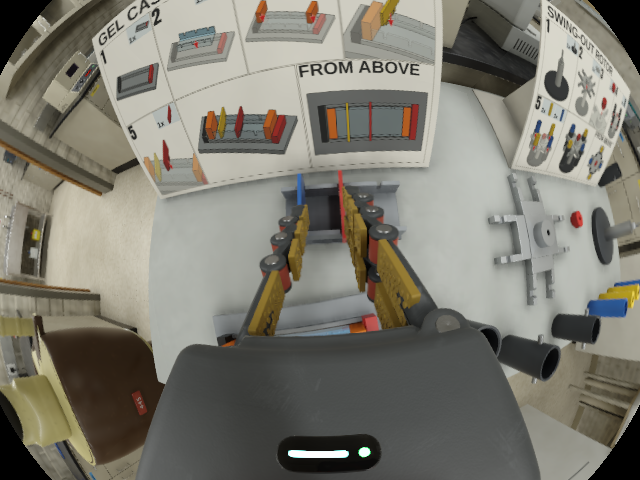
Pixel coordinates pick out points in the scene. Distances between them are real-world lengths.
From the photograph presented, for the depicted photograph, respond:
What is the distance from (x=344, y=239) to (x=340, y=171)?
74 millimetres

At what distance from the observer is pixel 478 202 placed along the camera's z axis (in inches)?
9.80

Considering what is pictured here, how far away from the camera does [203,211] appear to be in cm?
28.5

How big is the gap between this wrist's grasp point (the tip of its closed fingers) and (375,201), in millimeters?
116

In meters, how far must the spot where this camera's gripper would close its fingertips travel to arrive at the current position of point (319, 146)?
0.125

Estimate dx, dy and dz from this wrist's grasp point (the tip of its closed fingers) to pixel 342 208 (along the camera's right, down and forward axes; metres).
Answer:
(0.018, -0.018, 0.051)

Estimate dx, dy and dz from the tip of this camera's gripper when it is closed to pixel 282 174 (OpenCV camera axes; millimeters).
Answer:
(-54, -73, 106)

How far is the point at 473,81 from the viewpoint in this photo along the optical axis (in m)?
0.303

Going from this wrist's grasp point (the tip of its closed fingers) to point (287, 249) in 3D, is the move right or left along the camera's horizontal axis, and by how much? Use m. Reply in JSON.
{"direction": "left", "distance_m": 0.024}

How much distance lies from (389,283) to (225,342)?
0.679 feet

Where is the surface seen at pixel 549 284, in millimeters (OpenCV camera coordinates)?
(368, 71, 202)

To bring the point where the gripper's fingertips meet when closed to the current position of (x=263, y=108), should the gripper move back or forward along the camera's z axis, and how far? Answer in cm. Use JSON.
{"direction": "forward", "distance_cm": 3.8}

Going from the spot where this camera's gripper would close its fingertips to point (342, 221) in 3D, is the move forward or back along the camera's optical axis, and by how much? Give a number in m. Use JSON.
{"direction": "forward", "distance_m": 0.048}

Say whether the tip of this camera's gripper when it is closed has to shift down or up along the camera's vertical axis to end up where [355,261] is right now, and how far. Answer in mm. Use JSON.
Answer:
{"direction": "down", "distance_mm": 27}

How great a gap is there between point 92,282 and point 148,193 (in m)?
1.192

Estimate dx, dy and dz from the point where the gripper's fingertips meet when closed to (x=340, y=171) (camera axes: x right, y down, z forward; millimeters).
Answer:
(17, -61, 59)

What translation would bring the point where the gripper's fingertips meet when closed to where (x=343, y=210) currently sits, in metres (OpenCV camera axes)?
(0.019, -0.016, 0.050)

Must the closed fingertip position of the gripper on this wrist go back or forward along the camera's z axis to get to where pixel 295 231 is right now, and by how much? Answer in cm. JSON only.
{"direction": "back", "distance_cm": 2.8}

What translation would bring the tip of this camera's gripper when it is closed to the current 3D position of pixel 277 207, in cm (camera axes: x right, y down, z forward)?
(-6.0, -2.8, 10.5)

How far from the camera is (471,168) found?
259 millimetres
